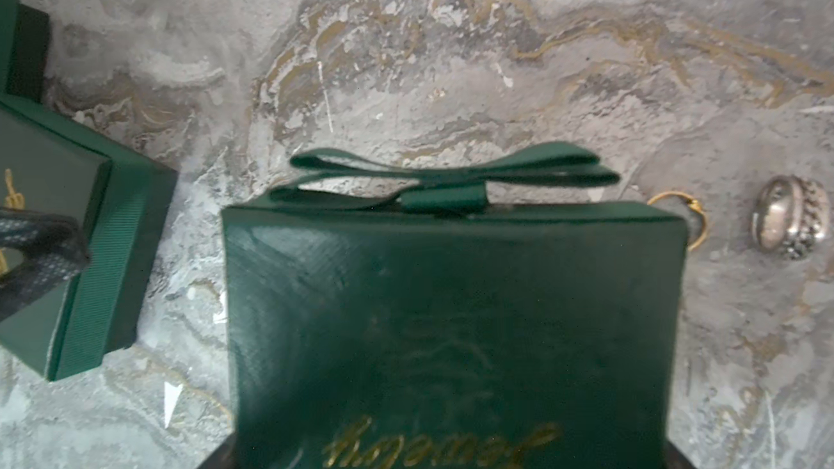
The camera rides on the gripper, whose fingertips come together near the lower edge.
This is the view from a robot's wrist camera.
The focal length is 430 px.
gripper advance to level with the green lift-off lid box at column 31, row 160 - 93 millimeters
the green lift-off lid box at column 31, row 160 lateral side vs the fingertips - left
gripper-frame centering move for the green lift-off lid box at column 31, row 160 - left by 164 millimeters, then up by 28 millimeters
